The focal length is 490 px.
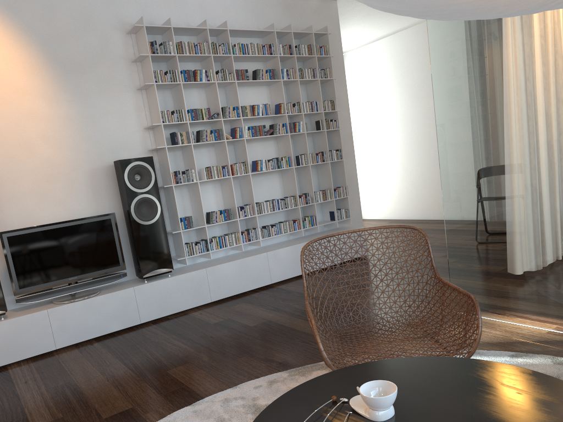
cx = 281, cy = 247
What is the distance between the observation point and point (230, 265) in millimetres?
4356

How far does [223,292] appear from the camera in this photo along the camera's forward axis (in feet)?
14.2

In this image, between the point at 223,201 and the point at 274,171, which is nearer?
the point at 223,201

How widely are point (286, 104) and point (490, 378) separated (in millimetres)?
3956

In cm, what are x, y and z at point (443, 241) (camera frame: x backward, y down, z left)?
(-554, -7, -184)

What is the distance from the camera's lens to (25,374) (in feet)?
10.5

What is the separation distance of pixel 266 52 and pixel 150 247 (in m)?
2.17

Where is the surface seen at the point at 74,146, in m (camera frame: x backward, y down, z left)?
(-3.89, -0.81, 1.66)

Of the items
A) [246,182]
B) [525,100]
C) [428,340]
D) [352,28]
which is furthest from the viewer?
[352,28]

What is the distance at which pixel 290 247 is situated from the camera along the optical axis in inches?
186

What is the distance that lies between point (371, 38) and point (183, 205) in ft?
15.1

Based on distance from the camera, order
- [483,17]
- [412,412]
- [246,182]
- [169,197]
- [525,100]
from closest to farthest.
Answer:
[412,412] → [483,17] → [525,100] → [169,197] → [246,182]

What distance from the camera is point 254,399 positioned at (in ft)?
7.77

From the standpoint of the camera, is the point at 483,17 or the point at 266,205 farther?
the point at 266,205

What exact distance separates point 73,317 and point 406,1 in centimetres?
322

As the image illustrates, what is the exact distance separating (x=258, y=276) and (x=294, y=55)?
2196 mm

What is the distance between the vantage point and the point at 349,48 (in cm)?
781

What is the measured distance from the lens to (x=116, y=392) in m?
2.71

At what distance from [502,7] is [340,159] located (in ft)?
12.6

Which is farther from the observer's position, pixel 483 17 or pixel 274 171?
pixel 274 171

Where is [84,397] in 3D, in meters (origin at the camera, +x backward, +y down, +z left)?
(-2.70, 0.83, 1.10)

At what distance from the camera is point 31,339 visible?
11.4 ft

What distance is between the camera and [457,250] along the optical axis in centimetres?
308
